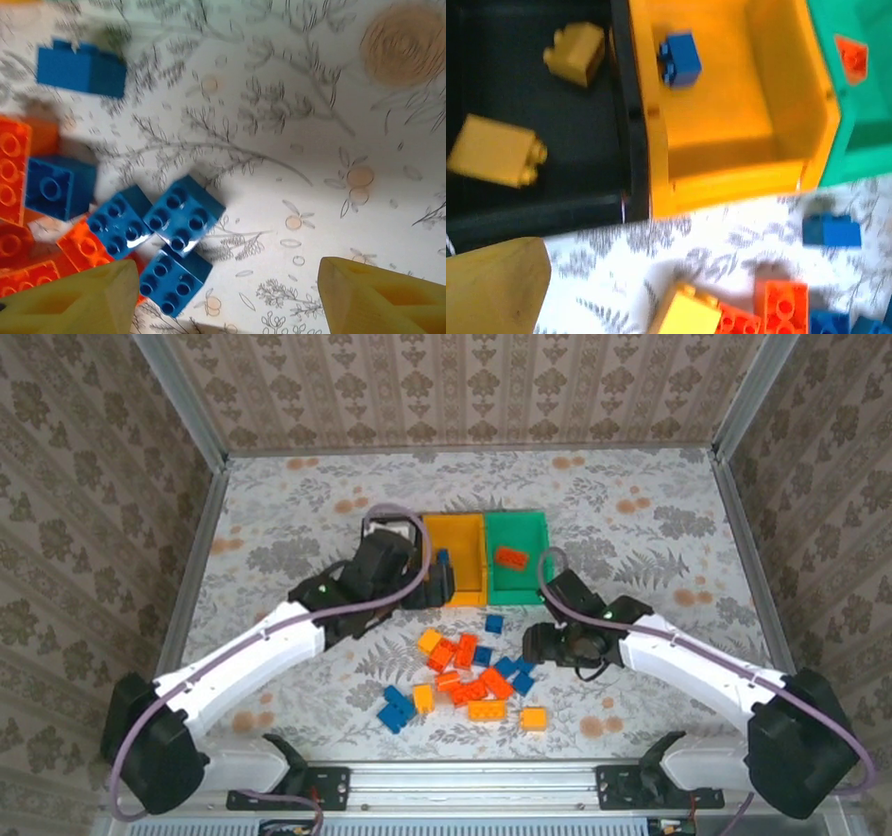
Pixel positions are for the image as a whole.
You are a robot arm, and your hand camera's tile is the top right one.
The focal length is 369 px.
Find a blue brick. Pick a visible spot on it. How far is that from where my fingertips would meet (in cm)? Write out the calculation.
Where the fingertips would meet: at (731, 252), depth ~ 9.4 cm
Blue brick: at (678, 61), depth ~ 26.1 cm
Ahead = object depth - fingertip depth = 26.1 - 9.4 = 16.7 cm
Right of the fingertips ~ -3.4 cm
Down from the fingertips ~ -7.5 cm
Distance = sqrt(ahead**2 + right**2 + down**2) = sqrt(16.7**2 + (-3.4)**2 + (-7.5)**2) = 18.6 cm
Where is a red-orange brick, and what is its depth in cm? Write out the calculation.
Pixel: (851, 53)
Opposite edges: (850, 40), (862, 81)
Size in the image = sqrt((862 - 850)**2 + (81 - 40)**2) = 43 px
Actual size ~ 3.8 cm
Depth = focal length * actual size / size in the image = 369 * 3.8 / 43 = 32.6 cm
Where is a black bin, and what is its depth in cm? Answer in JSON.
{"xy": [513, 3], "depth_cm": 26.5}
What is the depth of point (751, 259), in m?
0.27
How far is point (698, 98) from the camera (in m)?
0.29
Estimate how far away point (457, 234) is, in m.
0.19
